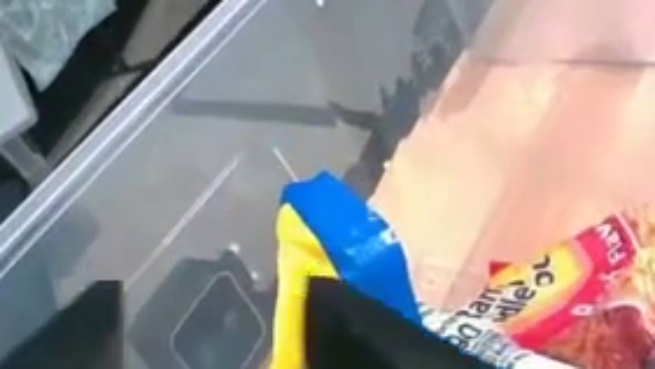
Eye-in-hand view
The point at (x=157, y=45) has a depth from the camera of 267 centimeters.
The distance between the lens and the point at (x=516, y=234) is 36 centimeters.
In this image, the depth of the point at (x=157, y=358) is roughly 27 centimeters.
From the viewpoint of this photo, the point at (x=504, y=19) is 27 centimeters away.
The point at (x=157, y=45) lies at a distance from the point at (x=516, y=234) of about 247 centimeters.
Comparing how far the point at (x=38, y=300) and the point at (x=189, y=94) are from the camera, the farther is the point at (x=189, y=94).
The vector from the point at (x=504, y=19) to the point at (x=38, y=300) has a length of 17 centimeters.
